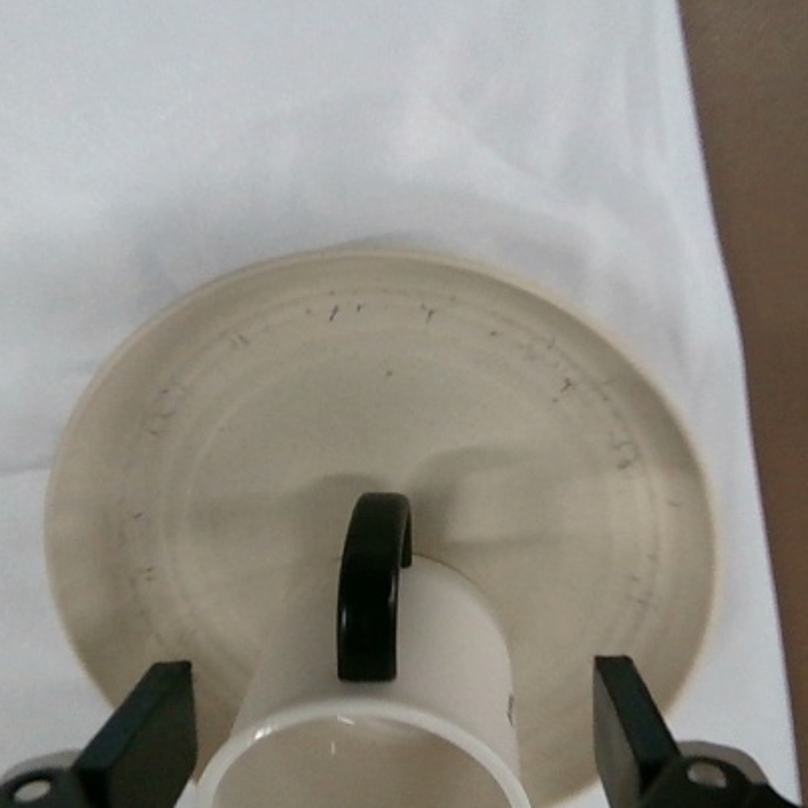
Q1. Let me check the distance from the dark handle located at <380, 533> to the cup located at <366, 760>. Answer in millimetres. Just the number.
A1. 121

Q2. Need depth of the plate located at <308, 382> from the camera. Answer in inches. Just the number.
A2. 10.4

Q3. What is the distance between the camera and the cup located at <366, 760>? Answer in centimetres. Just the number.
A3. 29.5

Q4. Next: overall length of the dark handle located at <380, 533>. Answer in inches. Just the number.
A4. 2.3

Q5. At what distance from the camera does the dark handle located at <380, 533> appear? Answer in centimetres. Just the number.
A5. 22.7

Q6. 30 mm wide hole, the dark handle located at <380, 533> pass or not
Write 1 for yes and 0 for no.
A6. 1

